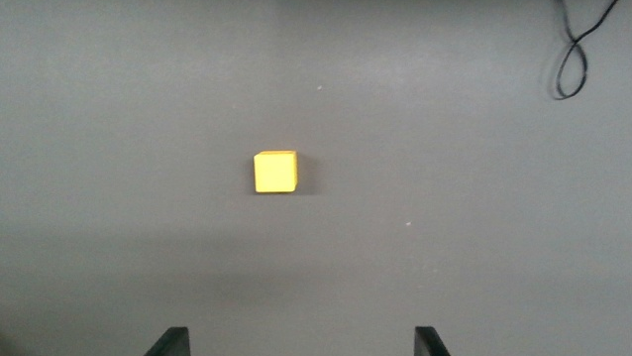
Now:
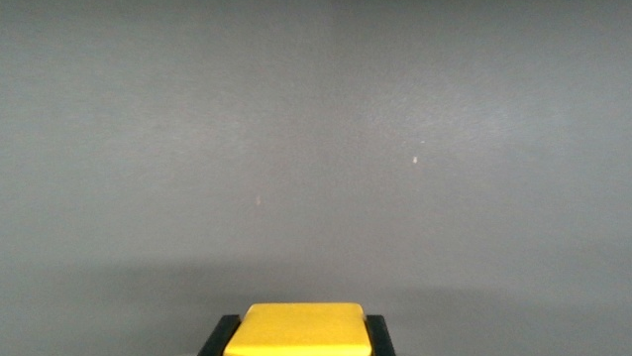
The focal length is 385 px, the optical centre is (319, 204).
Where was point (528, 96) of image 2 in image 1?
[381, 57]
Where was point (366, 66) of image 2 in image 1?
[292, 34]
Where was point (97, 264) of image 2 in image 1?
[139, 140]
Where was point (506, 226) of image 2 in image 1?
[366, 129]
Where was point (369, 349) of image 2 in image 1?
moved
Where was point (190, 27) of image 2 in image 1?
[194, 4]
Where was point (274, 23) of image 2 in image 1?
[242, 5]
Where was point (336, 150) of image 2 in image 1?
[274, 81]
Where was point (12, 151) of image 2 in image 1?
[90, 72]
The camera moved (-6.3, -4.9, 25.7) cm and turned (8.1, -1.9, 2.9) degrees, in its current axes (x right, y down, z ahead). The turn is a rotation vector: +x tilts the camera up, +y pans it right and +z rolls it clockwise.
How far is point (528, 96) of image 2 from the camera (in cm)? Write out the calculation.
Same point in image 1: (381, 57)
Lens distortion: small
With the camera's turn undone = (381, 57) rotated by (-8.1, 1.9, -2.9) degrees = (385, 113)
Shift in x = 385 - 528 = -143 px
Pixels from centre = 385 - 319 = 66 px
Depth = (focal length · move right - pixels from centre · move ahead) / shift = (385 · (-6.3) - 66 · 25.7) / (-143) = (-2425.5 - 1696.2) / (-143) = -4121.7 / (-143) = 28.8 cm
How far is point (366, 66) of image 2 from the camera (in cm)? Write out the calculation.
Same point in image 1: (292, 34)
Lens distortion: small
With the camera's turn undone = (292, 34) rotated by (-8.1, 1.9, -2.9) degrees = (299, 97)
Shift in x = 299 - 366 = -67 px
Pixels from centre = 299 - 319 = -20 px
Depth = (focal length · move right - pixels from centre · move ahead) / shift = (385 · (-6.3) - (-20) · 25.7) / (-67) = (-2425.5 - (-514)) / (-67) = -1911.5 / (-67) = 28.5 cm
